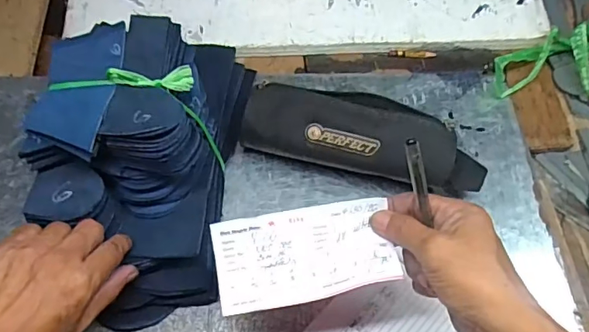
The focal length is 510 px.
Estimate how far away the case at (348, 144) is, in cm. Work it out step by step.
Endpoints: (243, 116), (487, 170)
True size ≈ 25.7 cm
Size in pixels = √((487 − 243)² + (170 − 116)²) = 250 px
Depth = focal length × true size / size in pixels = 510 × 25.7 / 250 = 52.4 cm
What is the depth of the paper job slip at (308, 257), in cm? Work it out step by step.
Endpoints: (217, 279), (400, 247)
True size ≈ 14.2 cm
Size in pixels = √((400 − 217)² + (279 − 247)²) = 186 px
Depth = focal length × true size / size in pixels = 510 × 14.2 / 186 = 38.9 cm
